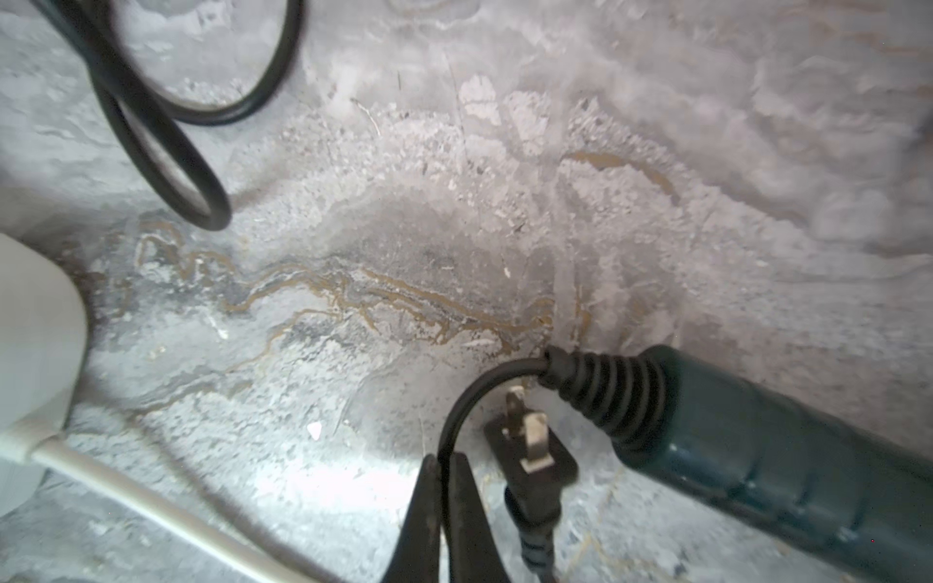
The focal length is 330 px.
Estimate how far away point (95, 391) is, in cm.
12.4
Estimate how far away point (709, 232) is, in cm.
10.7
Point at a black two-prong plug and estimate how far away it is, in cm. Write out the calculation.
Location: (536, 460)
Opposite edges: (505, 491), (578, 470)
Apparent span = sqrt((578 - 505)**2 + (491 - 470)**2) = 76 px
Actual span ~ 2.3 cm
Distance from the camera = focal length * actual span / apparent span = 330 * 2.3 / 76 = 10.0 cm
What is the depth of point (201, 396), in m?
0.122
